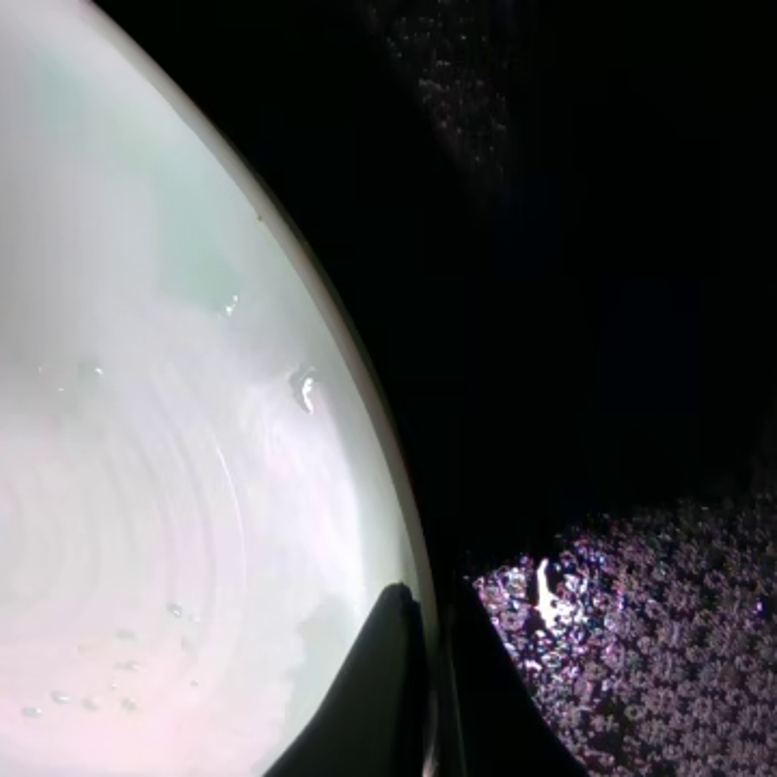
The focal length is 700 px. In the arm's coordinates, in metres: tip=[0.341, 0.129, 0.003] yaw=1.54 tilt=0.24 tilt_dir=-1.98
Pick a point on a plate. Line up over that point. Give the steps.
Plate: pixel (59, 434)
Going straight down, the gripper lands at: (431, 598)
Error right in the image: about -0.062 m
Error up in the image: about 0.019 m
Image right, in the arm's axes = (cos(yaw), sin(yaw)) = (cos(1.54), sin(1.54)) = (0.031, 1.000)
Image up, in the arm's axes = (-sin(yaw), cos(yaw)) = (-1.000, 0.031)
Move = error right * image right + error up * image up = -0.062 * (0.031, 1.000) + 0.019 * (-1.000, 0.031) = (-0.021, -0.061) m
Goal = tip + move = (0.341, 0.129) + (-0.021, -0.061) = (0.320, 0.068) m
Distance to move = sqrt((-0.021)^2 + (-0.061)^2) = 0.065 m
Lined up before the move (within 0.02 m)? 0.065 >= 0.02, so no
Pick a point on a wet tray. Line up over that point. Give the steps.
Wet tray: pixel (769, 434)
Going straight down, the gripper lands at: (431, 598)
Error right in the image: about 0.041 m
Error up in the image: about 0.032 m
Image right, in the arm's axes = (cos(yaw), sin(yaw)) = (cos(1.54), sin(1.54)) = (0.031, 1.000)
Image up, in the arm's axes = (-sin(yaw), cos(yaw)) = (-1.000, 0.031)
Move = error right * image right + error up * image up = 0.041 * (0.031, 1.000) + 0.032 * (-1.000, 0.031) = (-0.031, 0.042) m
Goal = tip + move = (0.341, 0.129) + (-0.031, 0.042) = (0.310, 0.171) m
Distance to move = sqrt((-0.031)^2 + 0.042^2) = 0.052 m
Lined up before the move (within 0.02 m)? 0.052 >= 0.02, so no
